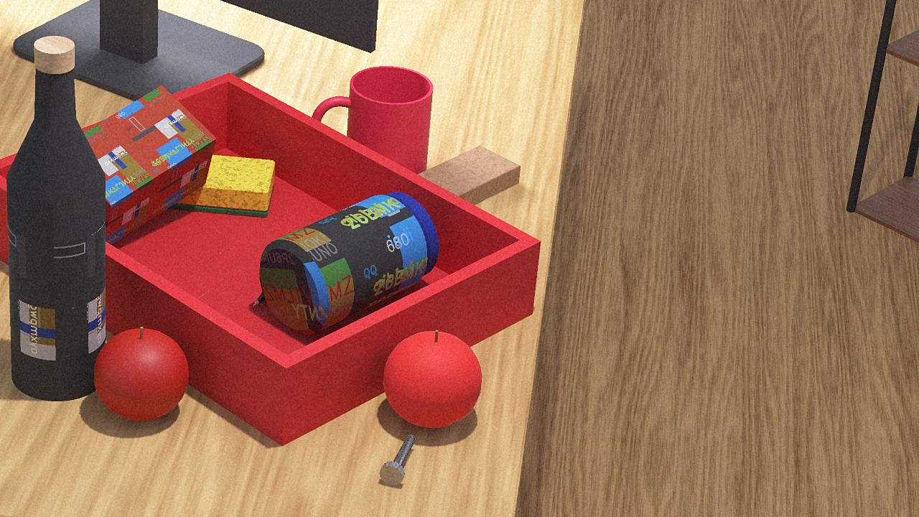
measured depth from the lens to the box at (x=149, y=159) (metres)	2.04
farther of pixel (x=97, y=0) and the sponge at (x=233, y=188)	pixel (x=97, y=0)
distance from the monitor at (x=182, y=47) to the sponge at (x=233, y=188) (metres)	0.33
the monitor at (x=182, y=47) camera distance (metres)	2.40
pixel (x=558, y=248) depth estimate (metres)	3.56
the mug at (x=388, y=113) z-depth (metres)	2.16
